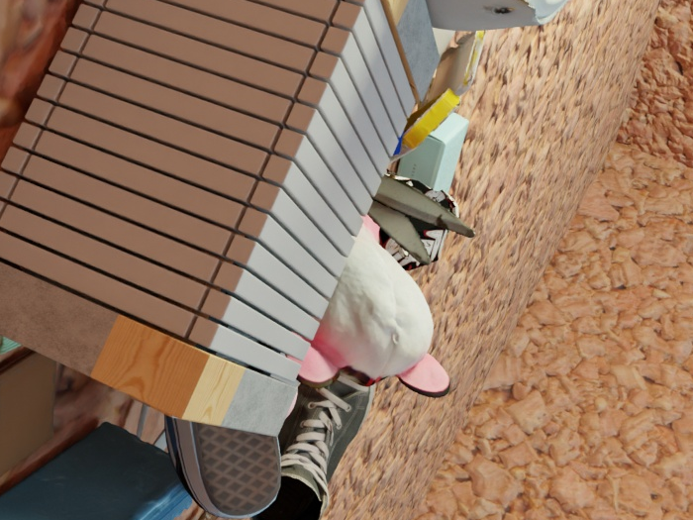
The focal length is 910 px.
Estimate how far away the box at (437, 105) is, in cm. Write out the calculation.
Endpoints: (469, 32), (399, 159)
Actual size ≈ 14.0 cm
Size in pixels = √((469 − 399)² + (159 − 32)²) = 145 px
Distance from the camera = focal length × actual size / size in pixels = 910 × 14.0 / 145 = 87.9 cm
